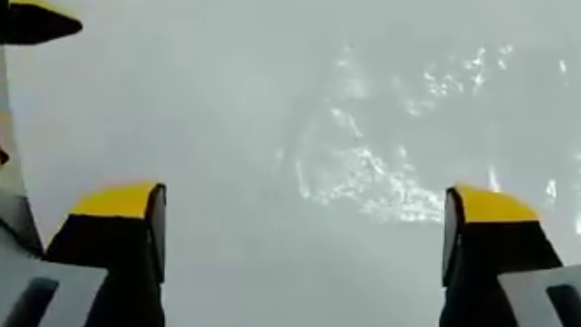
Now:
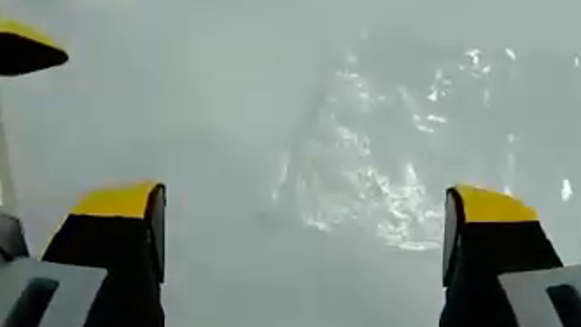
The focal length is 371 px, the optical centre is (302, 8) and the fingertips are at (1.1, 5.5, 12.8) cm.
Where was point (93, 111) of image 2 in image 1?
[98, 99]
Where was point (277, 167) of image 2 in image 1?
[274, 160]
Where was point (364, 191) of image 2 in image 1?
[362, 187]
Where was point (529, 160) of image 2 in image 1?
[517, 156]
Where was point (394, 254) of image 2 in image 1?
[390, 243]
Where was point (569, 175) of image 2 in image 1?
[556, 175]
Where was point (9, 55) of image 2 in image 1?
[27, 26]
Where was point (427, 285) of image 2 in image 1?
[422, 274]
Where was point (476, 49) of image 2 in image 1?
[471, 46]
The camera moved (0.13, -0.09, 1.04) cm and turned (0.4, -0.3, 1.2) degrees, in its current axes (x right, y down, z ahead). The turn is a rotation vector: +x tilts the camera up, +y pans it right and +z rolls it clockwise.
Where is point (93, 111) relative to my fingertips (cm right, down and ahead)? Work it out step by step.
Match in image 1: (98, 99)
Lens distortion: too large to triangulate
Depth ≈ 26.8 cm
Right of the camera ≈ -17.6 cm
Down from the camera ≈ 8.6 cm
From the fingertips = (right, down, depth) - fingertips = (-17.6, 8.6, 26.8) - (1.1, 5.5, 12.8) = (-18.7, 3.1, 14.0) cm
Between the fingers? no
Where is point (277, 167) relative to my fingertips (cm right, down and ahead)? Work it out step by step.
Match in image 1: (274, 160)
Lens distortion: small
Corrected for the turn = (274, 160) rotated by (-0.4, 0.3, -1.2) degrees = (279, 164)
Shift in y = 164 - 167 = -3 px, too small to triangulate
Depth ≈ 21.3 cm
Right of the camera ≈ -1.6 cm
Down from the camera ≈ 9.8 cm
From the fingertips = (right, down, depth) - fingertips = (-1.6, 9.8, 21.3) - (1.1, 5.5, 12.8) = (-2.7, 4.3, 8.5) cm
Between the fingers? no
